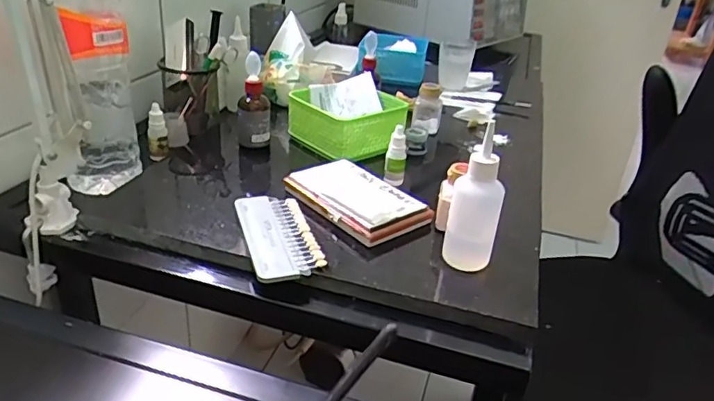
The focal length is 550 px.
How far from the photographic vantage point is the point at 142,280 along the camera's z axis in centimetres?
55.3

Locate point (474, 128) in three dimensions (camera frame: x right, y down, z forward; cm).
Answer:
(19.4, -12.0, 91.5)

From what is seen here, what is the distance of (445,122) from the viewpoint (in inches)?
37.71

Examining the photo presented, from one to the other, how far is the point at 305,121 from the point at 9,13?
1.209ft

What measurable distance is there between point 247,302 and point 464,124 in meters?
0.56

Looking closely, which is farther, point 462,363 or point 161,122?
point 161,122

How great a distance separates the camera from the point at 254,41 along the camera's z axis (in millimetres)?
1153

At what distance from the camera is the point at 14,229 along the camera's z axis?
62.4 cm

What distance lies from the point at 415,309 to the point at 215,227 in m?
0.23

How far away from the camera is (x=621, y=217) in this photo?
121.2 cm

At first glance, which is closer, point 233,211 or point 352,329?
point 352,329

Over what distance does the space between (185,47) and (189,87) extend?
60 mm

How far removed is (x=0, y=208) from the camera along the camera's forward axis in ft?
2.10

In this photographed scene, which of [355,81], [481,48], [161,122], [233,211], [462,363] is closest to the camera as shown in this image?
[462,363]

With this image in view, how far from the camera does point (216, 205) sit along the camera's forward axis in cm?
61.4

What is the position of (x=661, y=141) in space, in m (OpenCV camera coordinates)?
(0.592, -0.114, 1.074)

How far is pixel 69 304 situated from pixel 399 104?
1.802ft

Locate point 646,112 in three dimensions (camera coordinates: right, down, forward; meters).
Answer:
(0.567, -0.173, 1.080)

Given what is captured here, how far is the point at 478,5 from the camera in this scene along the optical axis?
1432 millimetres

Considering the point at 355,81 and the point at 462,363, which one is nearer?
the point at 462,363

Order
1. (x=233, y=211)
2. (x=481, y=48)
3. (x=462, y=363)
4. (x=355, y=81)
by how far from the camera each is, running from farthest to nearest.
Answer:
(x=481, y=48) → (x=355, y=81) → (x=233, y=211) → (x=462, y=363)

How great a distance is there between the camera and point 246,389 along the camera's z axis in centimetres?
49.2

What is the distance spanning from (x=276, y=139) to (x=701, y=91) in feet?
2.59
